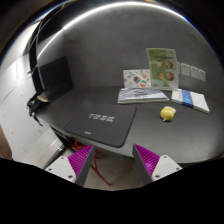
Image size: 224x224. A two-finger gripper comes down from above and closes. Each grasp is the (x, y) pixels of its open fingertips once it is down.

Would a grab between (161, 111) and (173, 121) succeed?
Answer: Yes

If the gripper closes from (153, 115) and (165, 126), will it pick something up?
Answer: No

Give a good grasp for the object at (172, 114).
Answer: [[158, 113], [176, 116]]

